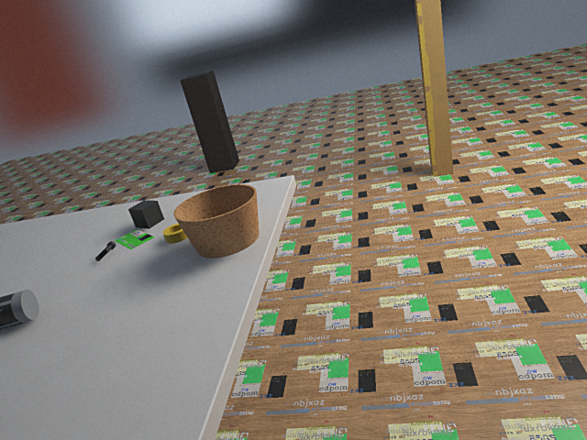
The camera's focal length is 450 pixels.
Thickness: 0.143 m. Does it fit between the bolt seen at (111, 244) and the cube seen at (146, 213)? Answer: no
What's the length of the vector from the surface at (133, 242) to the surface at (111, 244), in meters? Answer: 0.042
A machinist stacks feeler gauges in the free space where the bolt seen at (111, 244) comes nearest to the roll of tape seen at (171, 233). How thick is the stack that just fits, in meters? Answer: 0.109
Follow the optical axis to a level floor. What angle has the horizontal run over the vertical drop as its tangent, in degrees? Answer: 65
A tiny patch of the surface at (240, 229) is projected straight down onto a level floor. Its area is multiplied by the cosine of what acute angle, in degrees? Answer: 79
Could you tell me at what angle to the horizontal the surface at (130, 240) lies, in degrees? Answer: 0
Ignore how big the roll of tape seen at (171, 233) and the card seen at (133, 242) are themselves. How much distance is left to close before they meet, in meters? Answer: 0.036
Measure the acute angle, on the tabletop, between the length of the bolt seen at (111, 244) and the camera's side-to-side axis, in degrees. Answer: 81
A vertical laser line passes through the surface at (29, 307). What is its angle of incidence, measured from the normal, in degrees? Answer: 90
